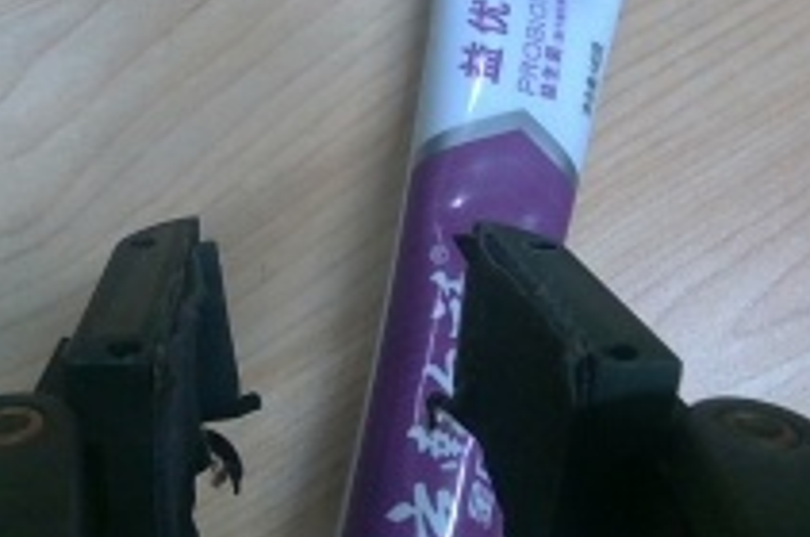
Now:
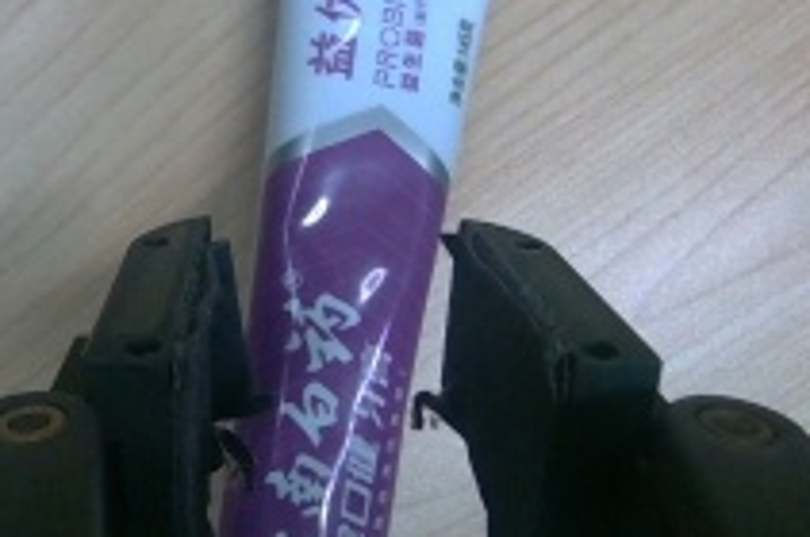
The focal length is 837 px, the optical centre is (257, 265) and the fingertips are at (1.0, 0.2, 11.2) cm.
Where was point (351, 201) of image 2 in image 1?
[492, 190]
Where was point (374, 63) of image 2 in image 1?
[517, 72]
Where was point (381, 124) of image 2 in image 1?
[523, 125]
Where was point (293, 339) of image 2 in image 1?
[439, 307]
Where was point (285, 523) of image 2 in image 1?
[425, 476]
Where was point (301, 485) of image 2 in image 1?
[441, 440]
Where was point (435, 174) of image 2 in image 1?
[567, 173]
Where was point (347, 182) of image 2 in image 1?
[489, 173]
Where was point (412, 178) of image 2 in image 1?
[547, 174]
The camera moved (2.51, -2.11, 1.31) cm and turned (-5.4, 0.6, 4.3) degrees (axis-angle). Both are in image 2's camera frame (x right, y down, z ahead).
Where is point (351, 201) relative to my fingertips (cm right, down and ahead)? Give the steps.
Same point in image 1: (492, 190)
Lens distortion: small
Corrected for the turn = (492, 190) rotated by (5.4, -0.6, -4.3) degrees = (476, 93)
Disparity in x = 476 - 351 = 125 px
Pixels from centre = 476 - 257 = 219 px
Depth = (focal length · move right - pixels from centre · move ahead) / disparity = (837 · 2.51 - 219 · 1.31) / 125 = (2100.87 - 286.89) / 125 = 1813.98 / 125 = 14.5 cm
Right of the camera = (x - centre x) · depth / focal length = (351 - 257) · 14.5 / 837 = 1.6 cm
Down from the camera = (y - centre y) · depth / focal length = (201 - 265) · 14.5 / 837 = -1.1 cm
From the fingertips = (right, down, depth) - fingertips = (1.6, -1.1, 14.5) - (1.0, 0.2, 11.2) = (0.6, -1.3, 3.3) cm
Between the fingers? no
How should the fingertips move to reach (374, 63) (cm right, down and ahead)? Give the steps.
Same point in image 1: (517, 72)
Lens distortion: small
Corrected for the turn = (517, 72) rotated by (5.4, -0.6, -4.3) degrees = (496, -32)
Disparity in x = 496 - 374 = 122 px
Pixels from centre = 496 - 257 = 239 px
Depth = (focal length · move right - pixels from centre · move ahead) / disparity = (837 · 2.51 - 239 · 1.31) / 122 = (2100.87 - 313.09) / 122 = 1787.78 / 122 = 14.7 cm
Right of the camera = (x - centre x) · depth / focal length = (374 - 257) · 14.7 / 837 = 2.1 cm
Down from the camera = (y - centre y) · depth / focal length = (63 - 265) · 14.7 / 837 = -3.5 cm
From the fingertips = (right, down, depth) - fingertips = (2.1, -3.5, 14.7) - (1.0, 0.2, 11.2) = (1.1, -3.7, 3.5) cm
Between the fingers? no
